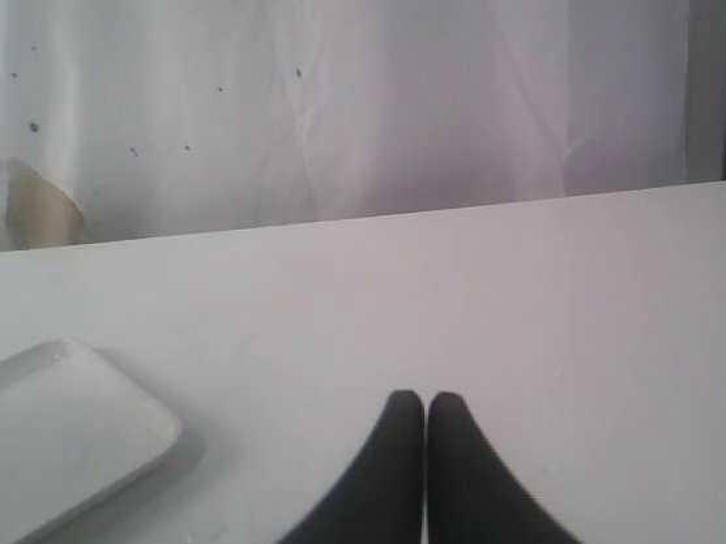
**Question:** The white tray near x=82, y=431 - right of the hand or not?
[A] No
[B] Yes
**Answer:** [A] No

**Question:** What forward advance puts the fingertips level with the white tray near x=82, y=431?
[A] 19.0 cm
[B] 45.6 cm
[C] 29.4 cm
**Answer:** [C] 29.4 cm

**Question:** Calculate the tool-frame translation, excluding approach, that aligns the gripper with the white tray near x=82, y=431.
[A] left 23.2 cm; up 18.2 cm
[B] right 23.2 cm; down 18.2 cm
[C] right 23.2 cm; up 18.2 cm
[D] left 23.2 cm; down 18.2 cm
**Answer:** [D] left 23.2 cm; down 18.2 cm

